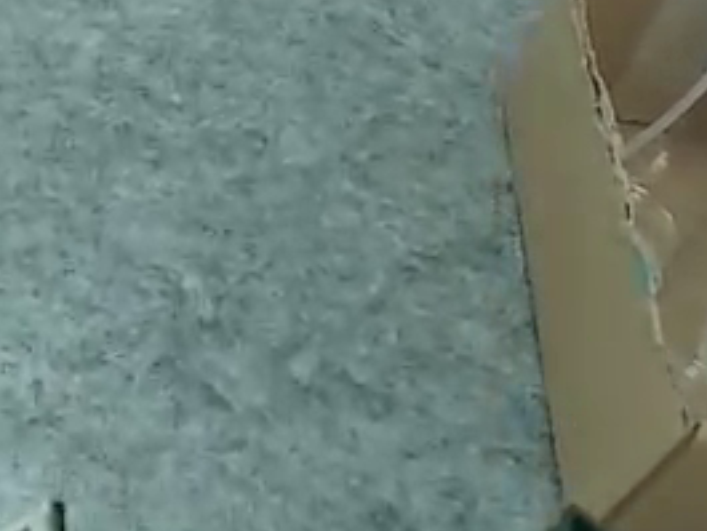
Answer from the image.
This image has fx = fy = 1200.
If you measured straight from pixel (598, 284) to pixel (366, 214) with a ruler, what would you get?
0.076 m
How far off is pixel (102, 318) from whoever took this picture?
0.312 m
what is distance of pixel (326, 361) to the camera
0.327 m
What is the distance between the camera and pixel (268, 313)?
0.331 m
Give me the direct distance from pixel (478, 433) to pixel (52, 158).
0.143 m
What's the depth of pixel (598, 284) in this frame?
0.325 m
